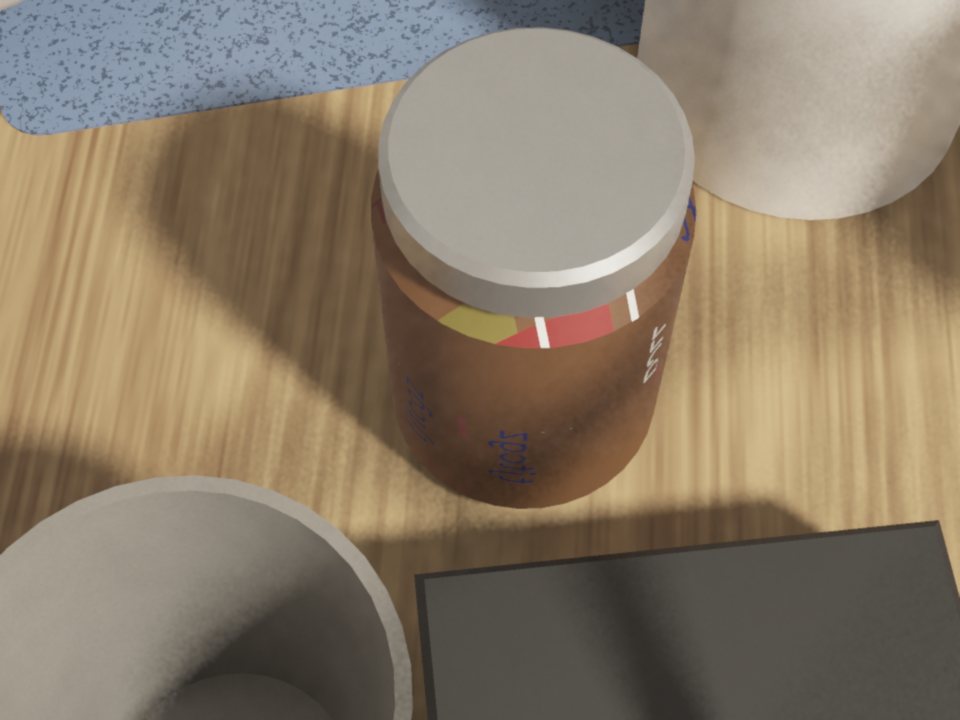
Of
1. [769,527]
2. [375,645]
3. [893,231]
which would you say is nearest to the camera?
[375,645]

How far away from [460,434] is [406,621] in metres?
0.051

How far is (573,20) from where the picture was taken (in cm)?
43.0

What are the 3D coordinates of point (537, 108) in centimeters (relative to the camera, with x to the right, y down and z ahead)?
(1.1, -4.7, 28.6)

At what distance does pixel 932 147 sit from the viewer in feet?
1.268

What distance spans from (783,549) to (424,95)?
4.63 inches

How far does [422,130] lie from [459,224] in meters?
0.022

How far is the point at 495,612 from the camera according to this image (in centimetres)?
30.6

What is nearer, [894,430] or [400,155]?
[400,155]

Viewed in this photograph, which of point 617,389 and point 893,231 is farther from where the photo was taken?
point 893,231

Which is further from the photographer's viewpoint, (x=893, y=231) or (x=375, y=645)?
(x=893, y=231)

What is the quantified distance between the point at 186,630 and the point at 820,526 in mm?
149

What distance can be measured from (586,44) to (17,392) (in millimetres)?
174

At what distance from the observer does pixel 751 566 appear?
310 mm

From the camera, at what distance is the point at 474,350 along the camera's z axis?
0.290 meters

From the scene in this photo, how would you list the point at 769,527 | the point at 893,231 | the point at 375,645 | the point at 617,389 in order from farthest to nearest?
the point at 893,231 > the point at 769,527 > the point at 617,389 > the point at 375,645

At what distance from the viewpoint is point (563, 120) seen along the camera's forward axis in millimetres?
285

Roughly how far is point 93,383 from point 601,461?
130 mm

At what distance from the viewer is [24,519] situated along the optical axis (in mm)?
361

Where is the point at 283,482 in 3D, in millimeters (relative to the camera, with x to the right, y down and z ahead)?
(-47, 30, 365)

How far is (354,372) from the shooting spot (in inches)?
14.93

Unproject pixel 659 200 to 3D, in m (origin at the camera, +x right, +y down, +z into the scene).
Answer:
(0.033, -0.029, 0.276)

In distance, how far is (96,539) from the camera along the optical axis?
284mm
